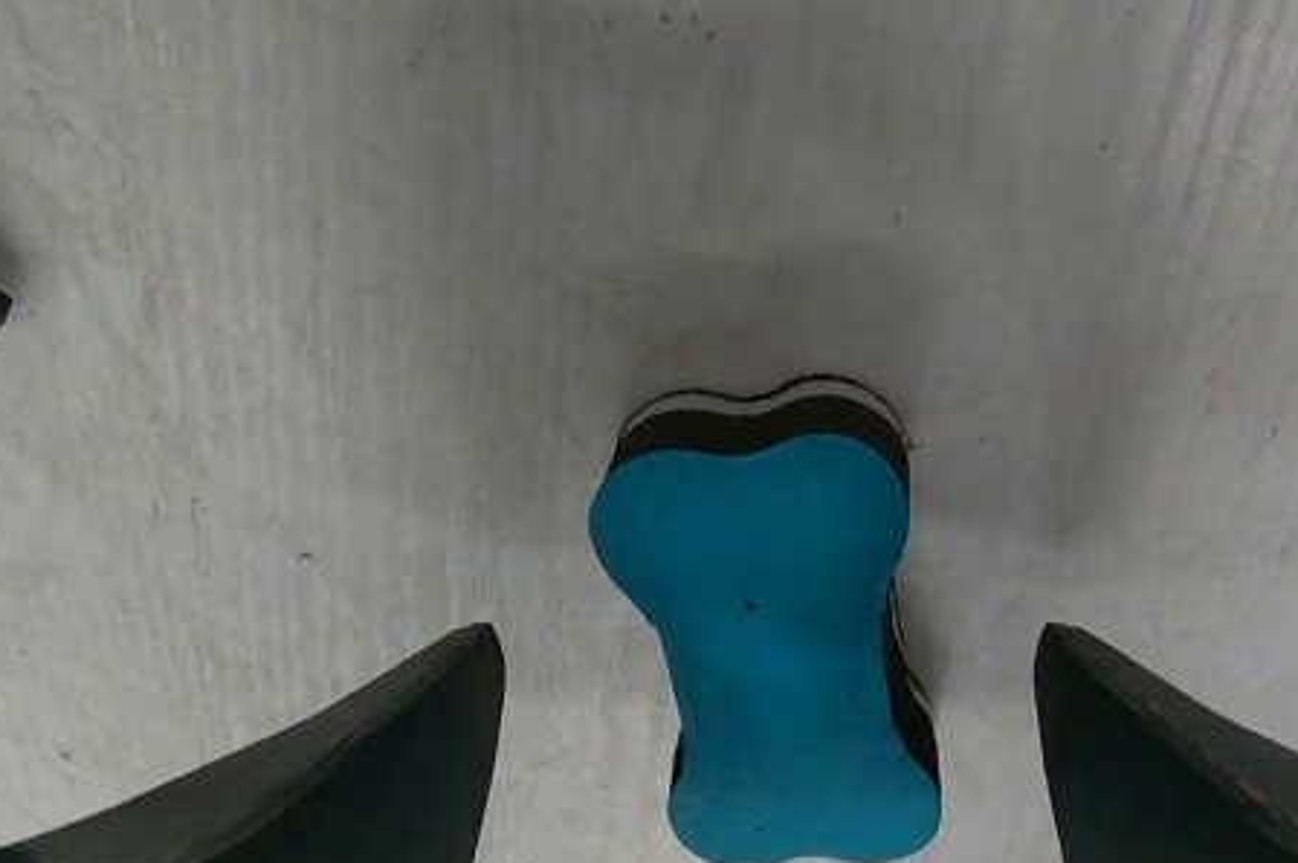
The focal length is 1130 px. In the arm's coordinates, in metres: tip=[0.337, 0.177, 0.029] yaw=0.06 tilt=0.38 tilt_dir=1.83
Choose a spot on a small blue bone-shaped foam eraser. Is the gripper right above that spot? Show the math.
Small blue bone-shaped foam eraser: at (748, 519)
Spot straight below the gripper: (763, 655)
Gap right in the picture ≈ -0.002 m
Gap up in the picture ≈ 0.021 m
Picture right, in the arm's axes = (cos(yaw), sin(yaw)) = (cos(0.06), sin(0.06)) = (0.998, 0.060)
Picture up, in the arm's axes = (-sin(yaw), cos(yaw)) = (-0.060, 0.998)
Move = gap right * picture right + gap up * picture up = -0.002 * (0.998, 0.060) + 0.021 * (-0.060, 0.998) = (-0.003, 0.021) m
Target = tip + move = (0.337, 0.177) + (-0.003, 0.021) = (0.334, 0.198) m
Length of the move = sqrt((-0.003)^2 + 0.021^2) = 0.021 m
Lined up (within 0.02 m)? 0.021 >= 0.02, so no
